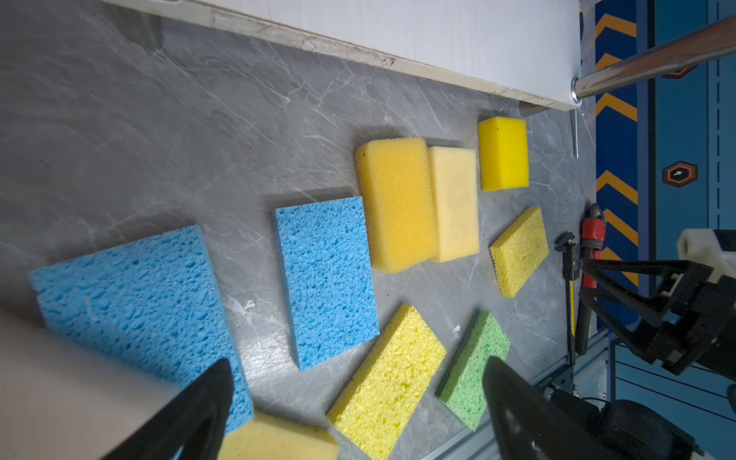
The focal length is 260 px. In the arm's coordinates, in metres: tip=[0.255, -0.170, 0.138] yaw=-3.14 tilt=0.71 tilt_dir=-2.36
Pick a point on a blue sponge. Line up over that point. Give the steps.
Blue sponge: pixel (323, 238)
Going straight down, the gripper lands at: (270, 297)
Gap right in the image ≈ 0.036 m
Gap up in the image ≈ 0.043 m
Image right, in the arm's axes = (cos(yaw), sin(yaw)) = (cos(-3.14), sin(-3.14)) = (-1.000, -0.002)
Image up, in the arm's axes = (-sin(yaw), cos(yaw)) = (0.002, -1.000)
Move = gap right · image right + gap up · image up = 0.036 · (-1.000, -0.002) + 0.043 · (0.002, -1.000) = (-0.036, -0.043) m
New position = tip + move = (0.255, -0.170) + (-0.036, -0.043) = (0.219, -0.213) m
Distance to move = √((-0.036)² + (-0.043)²) = 0.056 m
Lined up before the move (within 0.02 m)? 0.056 ≥ 0.02, so no
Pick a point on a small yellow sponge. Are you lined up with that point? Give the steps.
Small yellow sponge: pixel (372, 411)
Going straight down, the gripper lands at: (270, 297)
Gap right in the image ≈ 0.086 m
Gap up in the image ≈ -0.104 m
Image right, in the arm's axes = (cos(yaw), sin(yaw)) = (cos(-3.14), sin(-3.14)) = (-1.000, -0.002)
Image up, in the arm's axes = (-sin(yaw), cos(yaw)) = (0.002, -1.000)
Move = gap right · image right + gap up · image up = 0.086 · (-1.000, -0.002) + (-0.104) · (0.002, -1.000) = (-0.086, 0.104) m
New position = tip + move = (0.255, -0.170) + (-0.086, 0.104) = (0.169, -0.066) m
Distance to move = √((-0.086)² + 0.104²) = 0.135 m
Lined up (within 0.02 m)? 0.135 ≥ 0.02, so no
